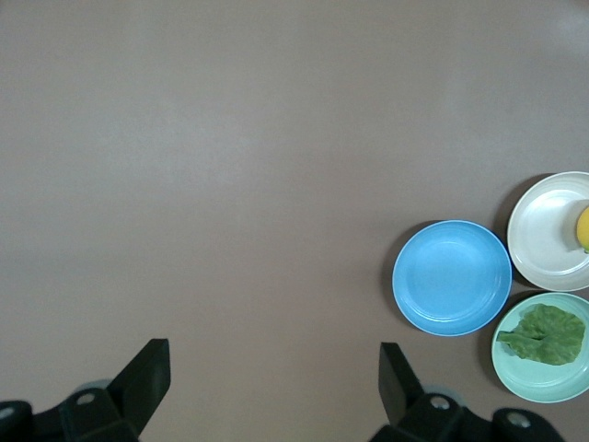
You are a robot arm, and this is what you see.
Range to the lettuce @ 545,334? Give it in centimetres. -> 59.7 centimetres.
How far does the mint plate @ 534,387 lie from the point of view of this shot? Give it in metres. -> 0.616 metres.
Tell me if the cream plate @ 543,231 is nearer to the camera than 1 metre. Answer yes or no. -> Yes.
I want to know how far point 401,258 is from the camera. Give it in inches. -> 23.3 inches.
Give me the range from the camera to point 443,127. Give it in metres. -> 0.579 metres.
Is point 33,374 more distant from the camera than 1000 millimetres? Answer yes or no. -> No.
